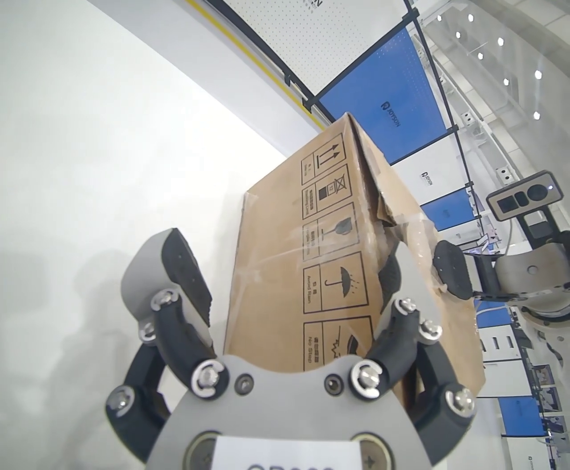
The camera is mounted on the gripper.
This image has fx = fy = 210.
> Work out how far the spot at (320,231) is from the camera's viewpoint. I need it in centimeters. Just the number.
16.7
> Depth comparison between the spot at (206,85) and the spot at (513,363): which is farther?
spot at (513,363)
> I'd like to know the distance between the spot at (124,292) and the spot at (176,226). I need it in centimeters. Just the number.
14.2
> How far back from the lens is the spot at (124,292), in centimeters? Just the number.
8.1
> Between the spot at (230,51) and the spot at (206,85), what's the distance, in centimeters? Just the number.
56.4
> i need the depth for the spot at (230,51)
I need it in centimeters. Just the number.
155.3
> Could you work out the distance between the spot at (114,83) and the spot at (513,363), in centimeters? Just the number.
341.3
